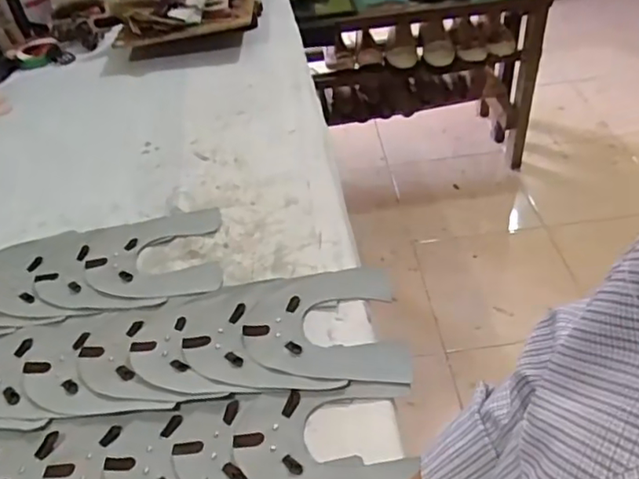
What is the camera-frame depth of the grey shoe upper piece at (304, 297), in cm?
60.9
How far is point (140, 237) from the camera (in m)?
0.711
